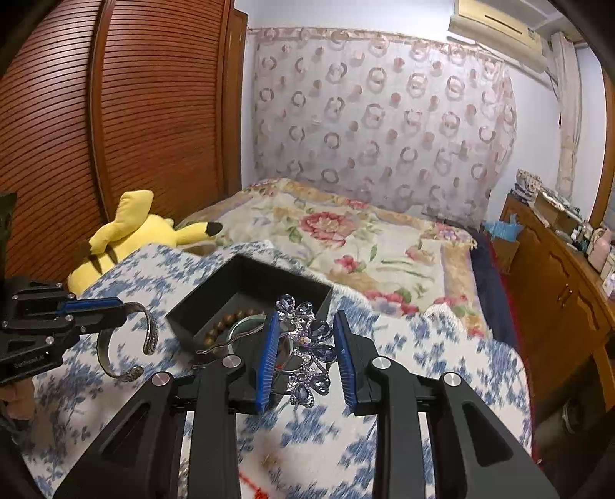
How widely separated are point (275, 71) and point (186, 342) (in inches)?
88.04

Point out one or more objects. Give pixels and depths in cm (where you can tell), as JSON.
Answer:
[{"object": "black box", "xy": [215, 293], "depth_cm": 26.6}, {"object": "silver cuff", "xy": [127, 346], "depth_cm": 21.7}, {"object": "round green ring", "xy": [246, 326]}, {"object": "brown slatted door", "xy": [115, 115]}, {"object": "yellow plush toy", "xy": [134, 230], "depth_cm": 55.4}, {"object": "purple flower comb", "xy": [308, 346], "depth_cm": 11.7}]

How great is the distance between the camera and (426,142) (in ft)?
5.060

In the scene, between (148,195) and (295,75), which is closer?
(148,195)

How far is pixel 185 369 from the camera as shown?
0.212 m

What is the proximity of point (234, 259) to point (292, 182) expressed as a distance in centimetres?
119.3

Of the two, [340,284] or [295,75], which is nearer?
[340,284]

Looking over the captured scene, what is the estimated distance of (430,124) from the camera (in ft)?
4.758

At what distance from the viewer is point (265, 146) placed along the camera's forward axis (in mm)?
2046

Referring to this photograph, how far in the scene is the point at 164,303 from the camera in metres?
0.284

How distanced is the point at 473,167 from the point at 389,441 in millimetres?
2076

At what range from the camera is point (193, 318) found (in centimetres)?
23.8

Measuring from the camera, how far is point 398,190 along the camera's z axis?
6.072ft

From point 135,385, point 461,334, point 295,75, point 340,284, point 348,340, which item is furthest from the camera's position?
point 295,75

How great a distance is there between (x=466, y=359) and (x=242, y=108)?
2375 millimetres

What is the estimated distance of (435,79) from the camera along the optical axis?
122.3 cm

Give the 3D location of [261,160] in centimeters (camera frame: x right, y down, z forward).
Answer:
(-44.1, -96.2, 214.1)

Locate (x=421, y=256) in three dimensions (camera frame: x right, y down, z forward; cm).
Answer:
(49.2, -0.9, 93.2)
